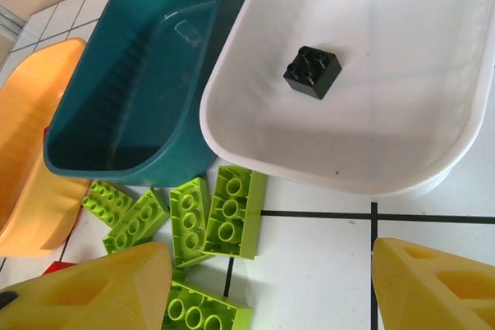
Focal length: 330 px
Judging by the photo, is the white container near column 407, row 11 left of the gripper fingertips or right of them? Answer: right
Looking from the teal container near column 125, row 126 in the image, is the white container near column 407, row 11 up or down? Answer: up
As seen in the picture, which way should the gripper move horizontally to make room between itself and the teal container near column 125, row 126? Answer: right
